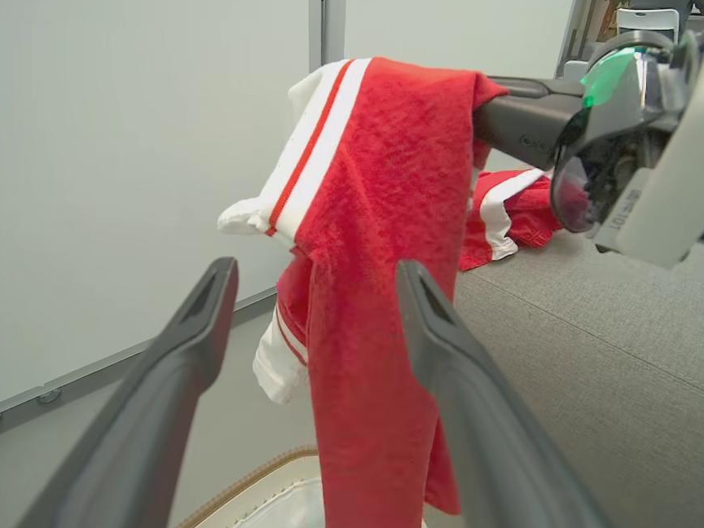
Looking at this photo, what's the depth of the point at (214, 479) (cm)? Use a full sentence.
The camera is separated from the point at (214, 479) by 58.6 cm.

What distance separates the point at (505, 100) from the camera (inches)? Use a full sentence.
The range from the camera to the point at (505, 100) is 7.7 in.

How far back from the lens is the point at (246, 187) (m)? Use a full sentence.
The point at (246, 187) has a depth from the camera of 0.769 m.

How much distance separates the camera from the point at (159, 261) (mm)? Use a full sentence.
From where the picture was taken, the point at (159, 261) is about 704 mm away.

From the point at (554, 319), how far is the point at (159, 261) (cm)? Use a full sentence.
The point at (159, 261) lies at a distance from the point at (554, 319) of about 63.5 cm.

